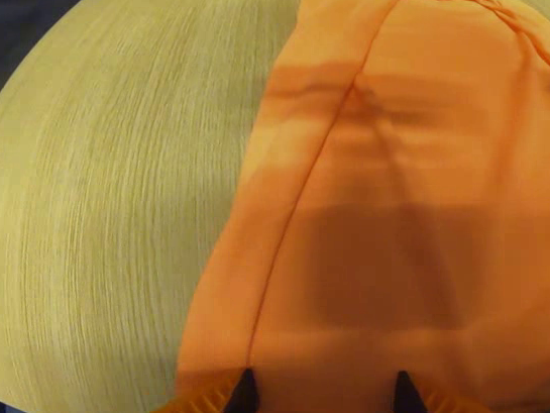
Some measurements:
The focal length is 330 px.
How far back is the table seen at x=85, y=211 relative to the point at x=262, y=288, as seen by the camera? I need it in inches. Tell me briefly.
Around 1.3 inches deeper.

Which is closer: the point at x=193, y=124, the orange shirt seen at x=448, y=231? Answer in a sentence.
It's the orange shirt seen at x=448, y=231.

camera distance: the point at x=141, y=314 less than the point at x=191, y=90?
Yep.

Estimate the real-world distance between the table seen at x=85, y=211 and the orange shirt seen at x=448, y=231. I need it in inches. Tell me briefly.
Estimated: 8.4 inches.

